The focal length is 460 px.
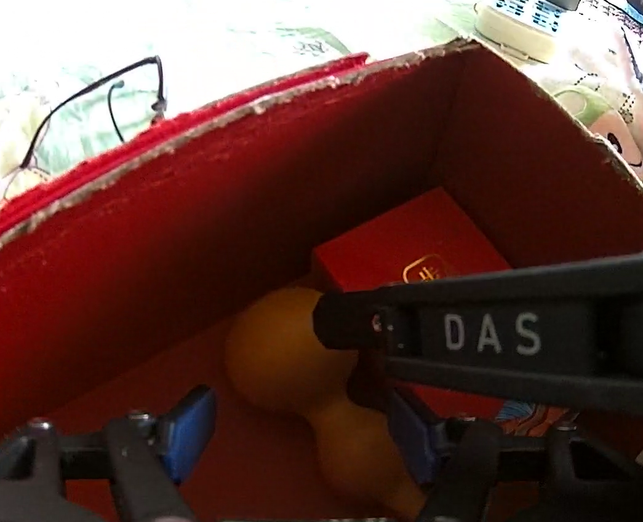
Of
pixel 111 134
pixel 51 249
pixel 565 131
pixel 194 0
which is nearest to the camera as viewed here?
pixel 51 249

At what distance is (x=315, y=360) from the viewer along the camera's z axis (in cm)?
18.2

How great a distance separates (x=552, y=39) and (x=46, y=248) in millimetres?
460

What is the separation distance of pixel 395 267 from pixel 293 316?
56 millimetres

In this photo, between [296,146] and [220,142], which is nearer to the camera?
[220,142]

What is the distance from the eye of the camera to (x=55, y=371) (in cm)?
17.9

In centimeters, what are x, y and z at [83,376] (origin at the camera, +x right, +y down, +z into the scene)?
(-11.5, 5.5, 19.6)

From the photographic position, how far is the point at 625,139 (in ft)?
0.755

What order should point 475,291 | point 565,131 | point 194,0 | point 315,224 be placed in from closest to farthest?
point 475,291
point 565,131
point 315,224
point 194,0

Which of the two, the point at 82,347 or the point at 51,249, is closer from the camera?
the point at 51,249

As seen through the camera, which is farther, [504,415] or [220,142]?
[504,415]

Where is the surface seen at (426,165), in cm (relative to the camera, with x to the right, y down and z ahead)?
(5.4, -5.0, 22.8)

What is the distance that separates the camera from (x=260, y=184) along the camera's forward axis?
0.552 ft

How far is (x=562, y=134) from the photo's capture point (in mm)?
154

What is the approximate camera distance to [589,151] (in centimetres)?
14.6

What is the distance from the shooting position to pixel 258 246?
0.198 metres

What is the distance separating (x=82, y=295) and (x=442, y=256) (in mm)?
160

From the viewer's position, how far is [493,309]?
62 mm

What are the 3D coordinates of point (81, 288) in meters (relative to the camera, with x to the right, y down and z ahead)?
(-0.087, 0.009, 0.151)

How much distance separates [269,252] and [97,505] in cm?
15.0

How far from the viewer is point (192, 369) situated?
0.727 ft

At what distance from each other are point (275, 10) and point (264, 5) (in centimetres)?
1.7

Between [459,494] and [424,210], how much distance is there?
0.576 feet
